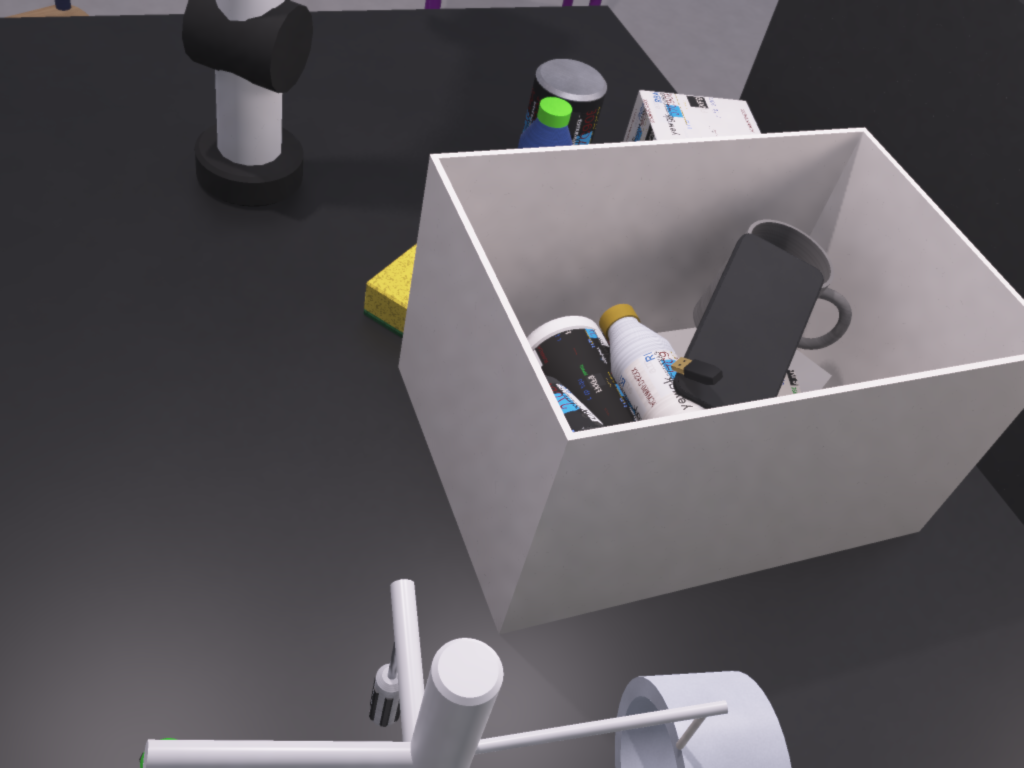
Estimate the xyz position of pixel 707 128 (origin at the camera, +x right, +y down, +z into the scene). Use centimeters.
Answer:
(20.9, -27.3, 108.9)

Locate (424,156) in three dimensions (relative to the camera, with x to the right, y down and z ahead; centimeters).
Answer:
(-9.3, -24.1, 107.9)

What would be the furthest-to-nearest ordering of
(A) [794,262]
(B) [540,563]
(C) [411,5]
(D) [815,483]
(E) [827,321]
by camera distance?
(C) [411,5], (E) [827,321], (A) [794,262], (D) [815,483], (B) [540,563]

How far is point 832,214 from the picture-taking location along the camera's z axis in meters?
0.89

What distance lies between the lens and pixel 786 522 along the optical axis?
745 millimetres

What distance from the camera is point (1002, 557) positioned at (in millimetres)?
852

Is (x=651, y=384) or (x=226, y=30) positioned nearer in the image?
(x=651, y=384)

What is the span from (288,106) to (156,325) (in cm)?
35.2

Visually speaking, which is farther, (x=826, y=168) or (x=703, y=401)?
(x=826, y=168)

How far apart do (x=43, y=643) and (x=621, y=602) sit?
0.39 m

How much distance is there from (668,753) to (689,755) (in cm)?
8.4

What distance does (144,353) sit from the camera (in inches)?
32.66

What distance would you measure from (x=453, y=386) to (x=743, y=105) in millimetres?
590

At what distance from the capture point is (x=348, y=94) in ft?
3.71

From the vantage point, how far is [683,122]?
1.09m

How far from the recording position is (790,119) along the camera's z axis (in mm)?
1520

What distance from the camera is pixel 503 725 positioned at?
26.53 inches

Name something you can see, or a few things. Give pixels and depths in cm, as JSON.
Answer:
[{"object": "USB stick", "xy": [698, 371], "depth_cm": 70.3}, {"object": "phone", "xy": [752, 324], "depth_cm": 74.7}]
